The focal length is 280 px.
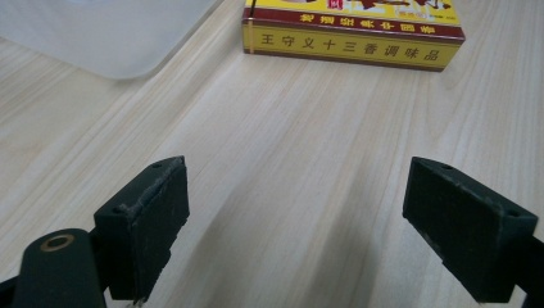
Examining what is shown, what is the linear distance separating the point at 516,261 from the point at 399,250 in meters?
0.054

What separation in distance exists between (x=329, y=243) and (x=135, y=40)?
16.1 centimetres

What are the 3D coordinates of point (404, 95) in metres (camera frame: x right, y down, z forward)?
(0.075, -0.033, 0.157)

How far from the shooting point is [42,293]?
45mm

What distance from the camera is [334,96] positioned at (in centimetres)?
15.4

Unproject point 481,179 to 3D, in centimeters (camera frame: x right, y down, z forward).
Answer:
(10.0, 1.2, 13.2)

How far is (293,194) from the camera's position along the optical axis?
4.95 inches

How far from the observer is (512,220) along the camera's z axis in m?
0.060

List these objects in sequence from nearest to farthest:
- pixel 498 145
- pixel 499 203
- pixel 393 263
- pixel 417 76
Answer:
pixel 499 203 < pixel 393 263 < pixel 498 145 < pixel 417 76

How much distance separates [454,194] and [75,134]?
0.530 feet

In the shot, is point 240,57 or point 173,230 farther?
point 240,57

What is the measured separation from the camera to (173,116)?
0.145 meters

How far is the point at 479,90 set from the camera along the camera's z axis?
0.160 metres

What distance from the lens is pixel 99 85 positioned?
6.05 inches

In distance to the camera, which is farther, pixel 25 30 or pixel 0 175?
pixel 25 30

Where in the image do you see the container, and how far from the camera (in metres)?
(109,32), 0.173 metres

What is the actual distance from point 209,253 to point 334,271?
0.165 feet

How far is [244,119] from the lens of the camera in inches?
5.72
